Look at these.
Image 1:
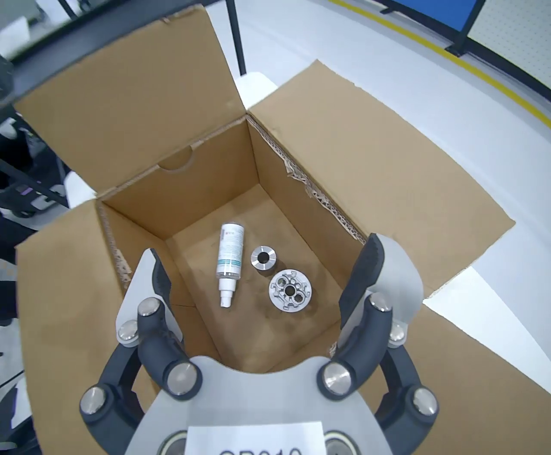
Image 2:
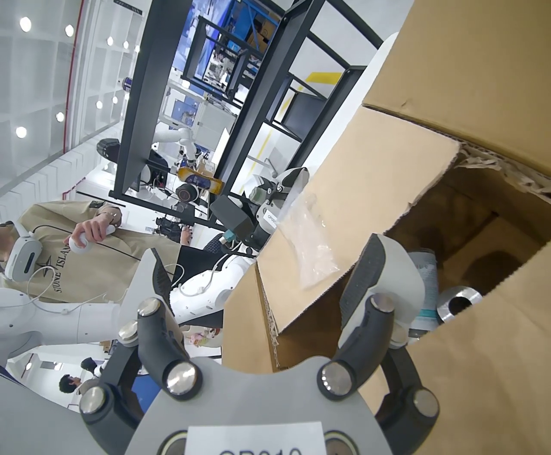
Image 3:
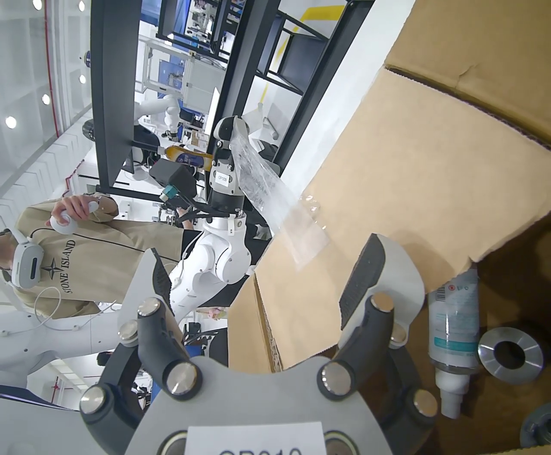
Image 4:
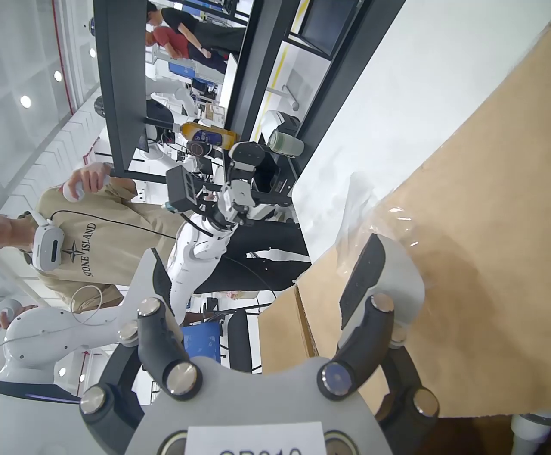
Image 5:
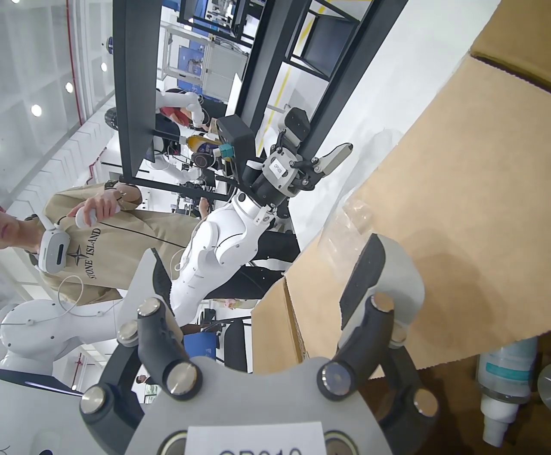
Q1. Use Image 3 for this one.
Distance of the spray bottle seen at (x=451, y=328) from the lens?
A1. The camera's distance to the spray bottle seen at (x=451, y=328) comes out to 6.6 in.

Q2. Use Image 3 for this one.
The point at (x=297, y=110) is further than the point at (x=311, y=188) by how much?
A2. Compared with the point at (x=311, y=188), the point at (x=297, y=110) is farther from the lens by 31.3 in.

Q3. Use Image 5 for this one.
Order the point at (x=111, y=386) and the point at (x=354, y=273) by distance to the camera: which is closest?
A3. Comparing the point at (x=111, y=386) with the point at (x=354, y=273), the nearer to the camera is the point at (x=111, y=386).

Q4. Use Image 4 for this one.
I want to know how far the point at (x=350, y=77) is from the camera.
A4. Judging by eye, the point at (x=350, y=77) is 28.3 in from the camera.

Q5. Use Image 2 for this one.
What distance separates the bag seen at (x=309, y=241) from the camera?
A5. The bag seen at (x=309, y=241) lies at roughly 8.4 in from the camera.

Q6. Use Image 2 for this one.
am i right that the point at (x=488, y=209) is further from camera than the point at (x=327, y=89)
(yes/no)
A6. no

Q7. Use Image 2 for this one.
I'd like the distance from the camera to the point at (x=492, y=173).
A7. Relative to the camera, the point at (x=492, y=173) sits at a depth of 4.2 in.

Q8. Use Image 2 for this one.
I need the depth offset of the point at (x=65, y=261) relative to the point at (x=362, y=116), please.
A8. The distance from the camera to the point at (x=65, y=261) minus the distance to the point at (x=362, y=116) comes out to 18.2 in.

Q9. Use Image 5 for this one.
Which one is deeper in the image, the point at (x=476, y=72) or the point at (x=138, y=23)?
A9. For the point at (x=138, y=23) versus the point at (x=476, y=72), the deeper object is the point at (x=138, y=23).

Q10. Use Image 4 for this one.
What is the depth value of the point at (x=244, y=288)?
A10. In camera coordinates, the point at (x=244, y=288) has a depth of 33.4 in.

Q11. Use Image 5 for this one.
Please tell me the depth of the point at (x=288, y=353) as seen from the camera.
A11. Relative to the camera, the point at (x=288, y=353) sits at a depth of 8.2 in.

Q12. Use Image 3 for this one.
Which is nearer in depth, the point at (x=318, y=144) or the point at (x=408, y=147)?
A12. Of the point at (x=318, y=144) and the point at (x=408, y=147), the lower depth value goes to the point at (x=408, y=147).

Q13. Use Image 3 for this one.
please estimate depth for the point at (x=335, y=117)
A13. The camera's distance to the point at (x=335, y=117) comes out to 16.5 in.

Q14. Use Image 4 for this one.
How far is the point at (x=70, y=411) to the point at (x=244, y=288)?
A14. The point at (x=70, y=411) and the point at (x=244, y=288) sit about 23.3 in from each other.

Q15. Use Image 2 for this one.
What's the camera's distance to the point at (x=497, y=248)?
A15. The point at (x=497, y=248) appears at a camera distance of 7.7 in.

